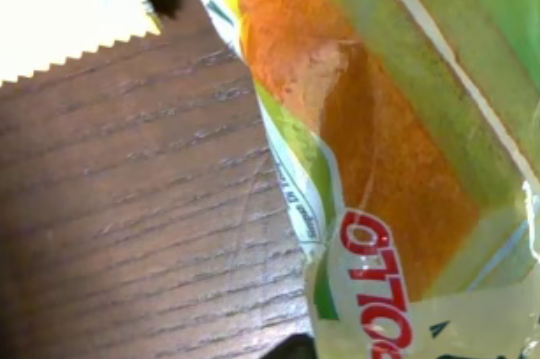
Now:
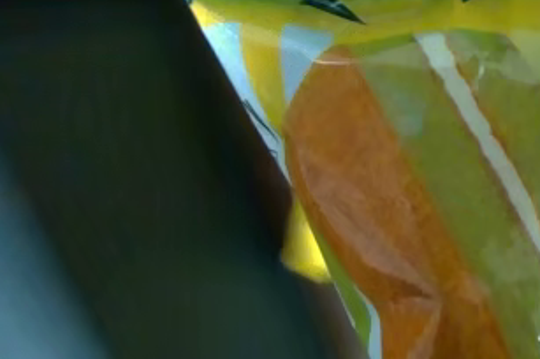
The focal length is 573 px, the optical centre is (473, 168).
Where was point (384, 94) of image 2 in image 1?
moved
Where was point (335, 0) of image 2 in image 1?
moved
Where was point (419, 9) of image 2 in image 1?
moved
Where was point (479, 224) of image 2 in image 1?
moved
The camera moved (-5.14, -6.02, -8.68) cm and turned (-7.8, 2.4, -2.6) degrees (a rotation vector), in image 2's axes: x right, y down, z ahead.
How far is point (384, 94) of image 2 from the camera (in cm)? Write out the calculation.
Match in image 1: it moved, so can't triangulate
Estimated depth ≈ 6.3 cm
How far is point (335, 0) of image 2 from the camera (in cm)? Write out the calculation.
Match in image 1: it moved, so can't triangulate
Estimated depth ≈ 6.7 cm
